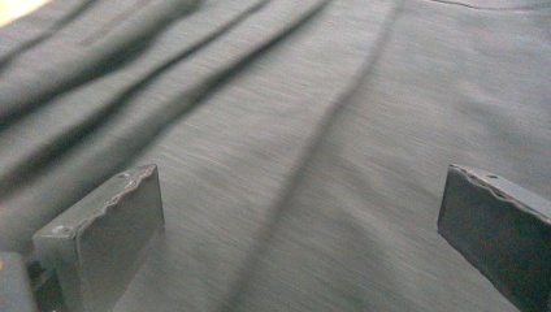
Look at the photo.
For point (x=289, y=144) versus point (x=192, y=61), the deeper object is point (x=192, y=61).
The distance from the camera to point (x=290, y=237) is 0.16 m.
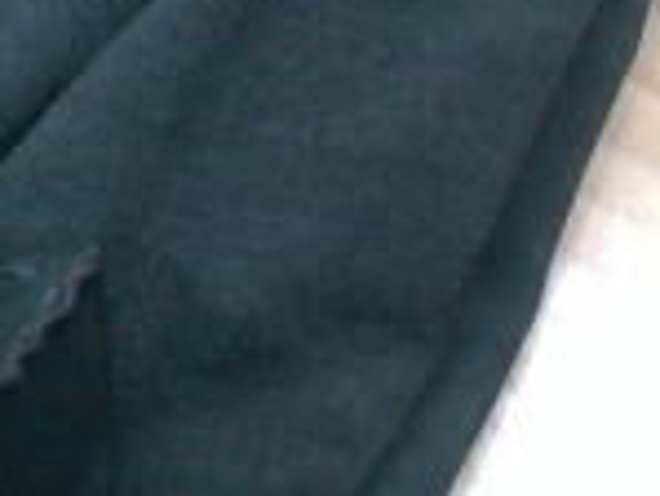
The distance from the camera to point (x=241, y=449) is 0.09 m.
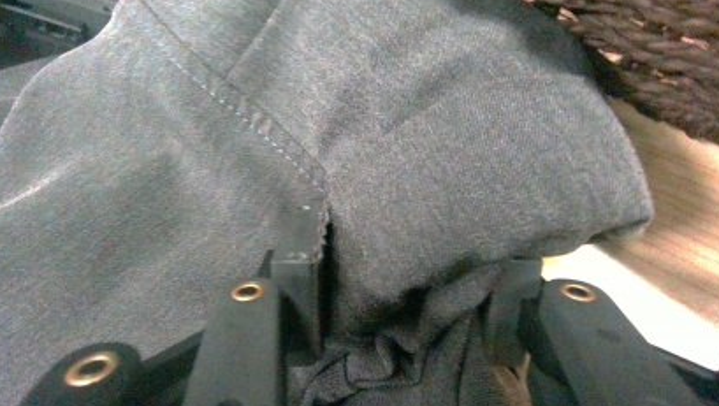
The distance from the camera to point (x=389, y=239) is 0.08 m.
